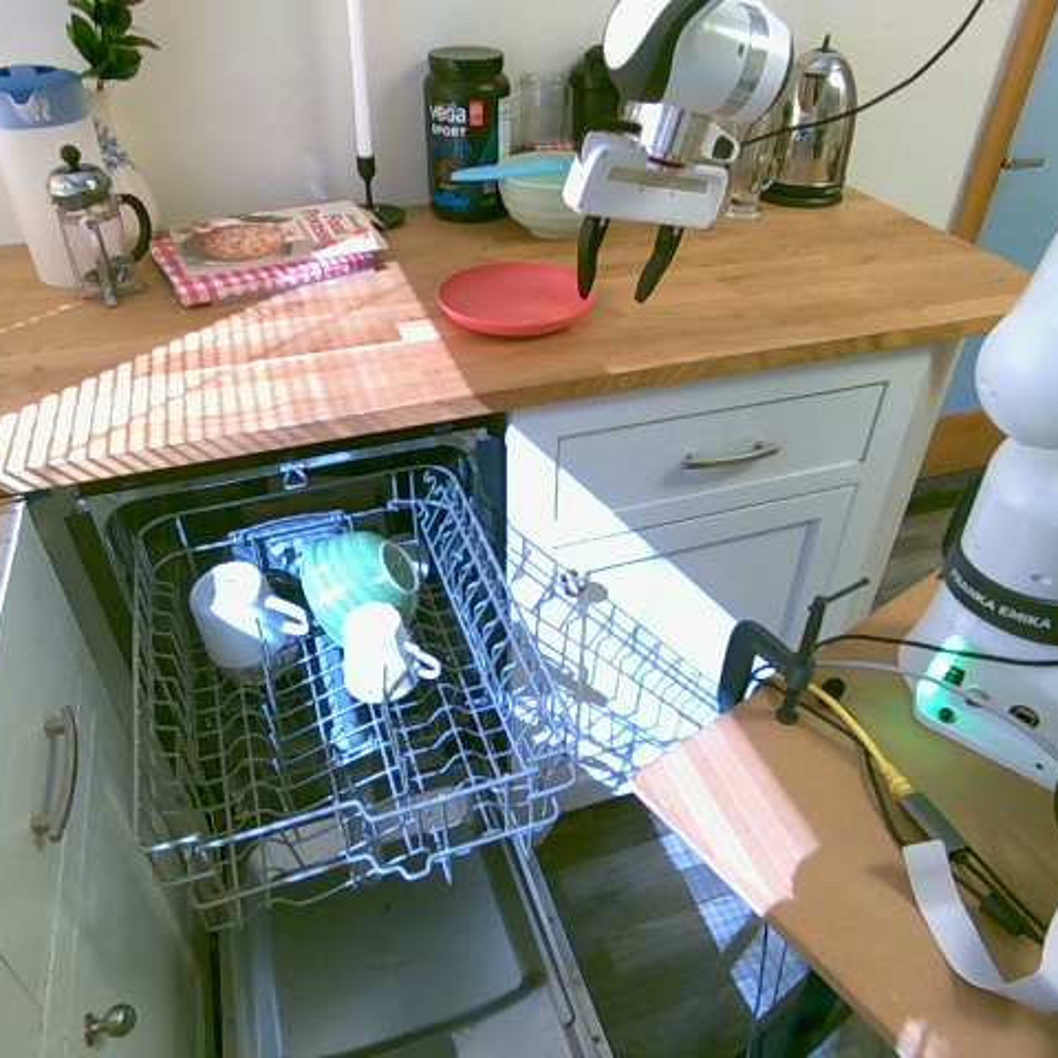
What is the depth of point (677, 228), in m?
0.99
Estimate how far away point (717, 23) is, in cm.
74.6
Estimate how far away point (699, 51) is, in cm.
74.8
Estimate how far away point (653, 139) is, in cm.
88.8
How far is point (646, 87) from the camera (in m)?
0.77
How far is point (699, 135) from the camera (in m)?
0.89
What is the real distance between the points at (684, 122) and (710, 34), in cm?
13.1
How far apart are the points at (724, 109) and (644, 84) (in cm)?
9.1
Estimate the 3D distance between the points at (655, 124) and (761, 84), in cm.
12.7
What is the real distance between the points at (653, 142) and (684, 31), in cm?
16.5
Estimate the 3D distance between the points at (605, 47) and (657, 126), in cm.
12.7
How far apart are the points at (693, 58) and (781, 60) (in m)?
0.09
